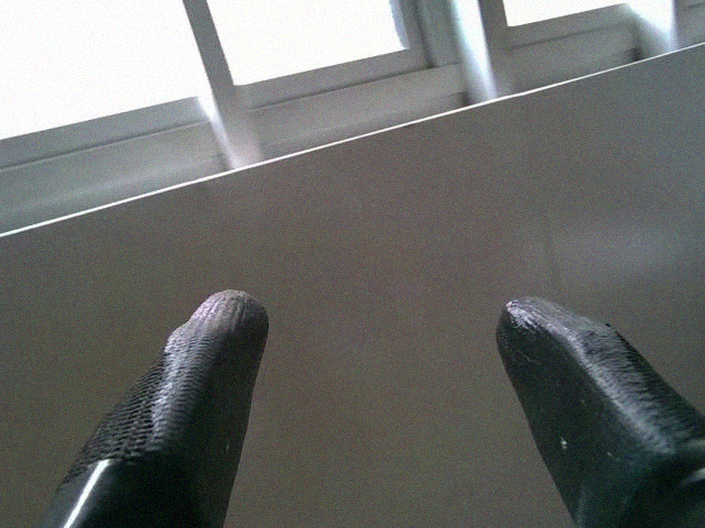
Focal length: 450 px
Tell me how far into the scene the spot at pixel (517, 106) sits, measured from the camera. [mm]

283 mm.

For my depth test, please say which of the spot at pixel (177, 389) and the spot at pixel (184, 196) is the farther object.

The spot at pixel (184, 196).

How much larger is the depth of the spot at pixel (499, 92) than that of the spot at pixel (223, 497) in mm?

266 mm.

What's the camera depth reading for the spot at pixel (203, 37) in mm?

269 mm.

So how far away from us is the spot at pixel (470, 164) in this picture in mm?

276 mm.

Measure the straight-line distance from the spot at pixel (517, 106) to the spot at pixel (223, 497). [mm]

282 mm.

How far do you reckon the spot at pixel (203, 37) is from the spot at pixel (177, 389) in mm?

265 mm.

